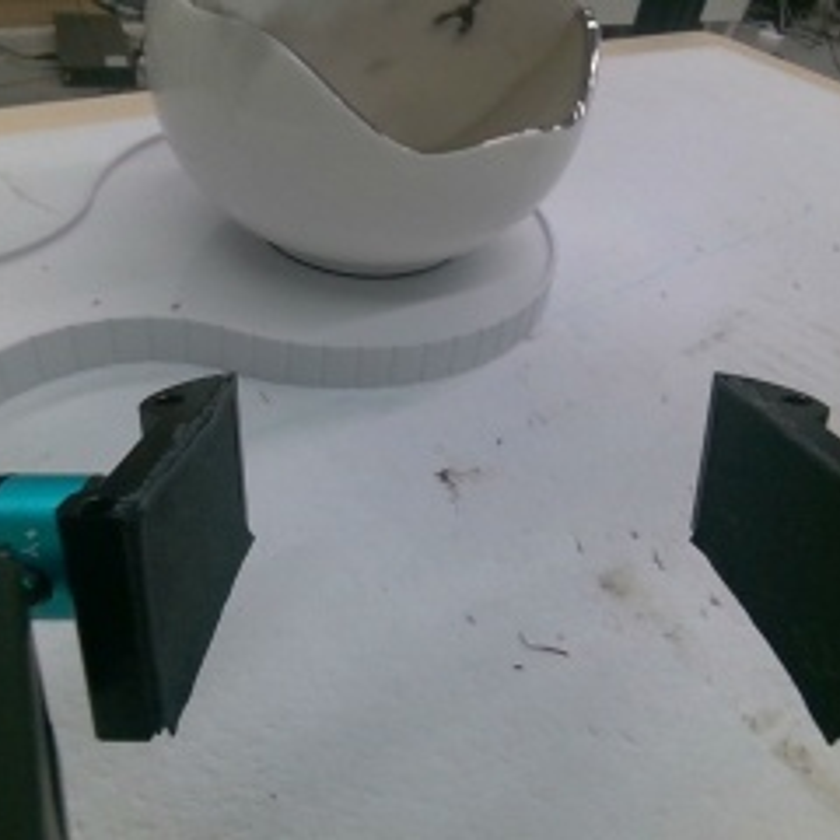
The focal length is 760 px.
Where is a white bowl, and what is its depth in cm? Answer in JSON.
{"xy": [299, 103], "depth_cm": 18.5}
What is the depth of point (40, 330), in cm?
20.7
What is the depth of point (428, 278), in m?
0.26
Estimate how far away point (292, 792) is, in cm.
14.2
